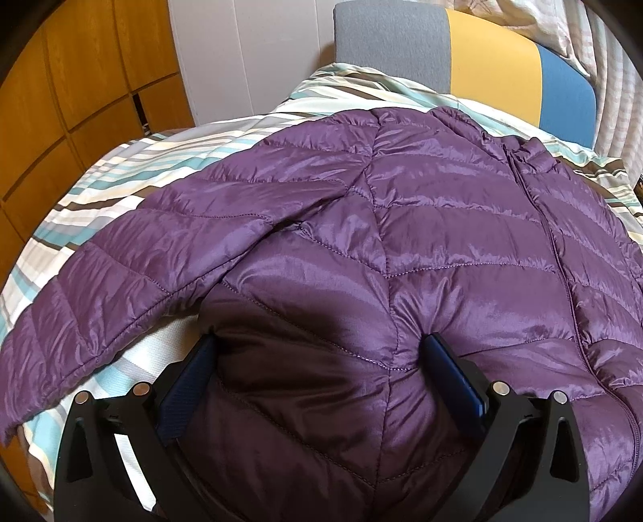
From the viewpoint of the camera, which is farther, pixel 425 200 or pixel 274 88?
pixel 274 88

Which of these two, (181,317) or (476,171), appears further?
(476,171)

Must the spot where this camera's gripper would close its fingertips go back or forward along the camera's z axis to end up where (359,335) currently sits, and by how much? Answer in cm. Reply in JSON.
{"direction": "back", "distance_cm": 2.0}

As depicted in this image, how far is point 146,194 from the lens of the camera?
0.735ft

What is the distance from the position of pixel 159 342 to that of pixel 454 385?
0.513 feet

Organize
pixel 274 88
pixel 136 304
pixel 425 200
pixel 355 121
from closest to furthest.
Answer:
pixel 136 304, pixel 425 200, pixel 355 121, pixel 274 88

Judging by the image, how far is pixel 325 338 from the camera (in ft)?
0.37

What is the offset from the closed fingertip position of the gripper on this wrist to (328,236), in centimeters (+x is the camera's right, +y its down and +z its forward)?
(0.4, -5.3, 1.2)

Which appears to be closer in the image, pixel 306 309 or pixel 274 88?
pixel 306 309

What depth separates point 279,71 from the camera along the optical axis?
3.089 feet

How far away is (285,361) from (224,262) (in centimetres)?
6.1

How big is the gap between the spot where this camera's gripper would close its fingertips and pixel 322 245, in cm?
5.0

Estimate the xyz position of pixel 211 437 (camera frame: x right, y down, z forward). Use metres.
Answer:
(-0.053, 0.081, 0.090)

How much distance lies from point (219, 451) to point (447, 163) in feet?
0.82

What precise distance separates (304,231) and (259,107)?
135.8cm

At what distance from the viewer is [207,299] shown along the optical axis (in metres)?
0.13

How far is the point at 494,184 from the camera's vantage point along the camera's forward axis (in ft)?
0.56

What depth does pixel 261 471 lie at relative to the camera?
0.264ft

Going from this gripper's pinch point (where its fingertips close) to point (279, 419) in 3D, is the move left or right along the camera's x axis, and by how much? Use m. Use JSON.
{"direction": "left", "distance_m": 0.019}

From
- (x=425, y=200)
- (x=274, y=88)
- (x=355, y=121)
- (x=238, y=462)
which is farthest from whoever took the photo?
(x=274, y=88)

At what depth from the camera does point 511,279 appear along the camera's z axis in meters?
0.11

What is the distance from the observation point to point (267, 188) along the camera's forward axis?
15.7cm

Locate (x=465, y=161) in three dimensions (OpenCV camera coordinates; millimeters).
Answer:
(133, -100, 187)

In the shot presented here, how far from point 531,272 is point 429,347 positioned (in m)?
0.09

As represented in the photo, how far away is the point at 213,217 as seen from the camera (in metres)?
0.14

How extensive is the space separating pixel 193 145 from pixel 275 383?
13.44 inches

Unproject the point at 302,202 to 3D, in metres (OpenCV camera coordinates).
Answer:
(-0.012, -0.039, 0.144)
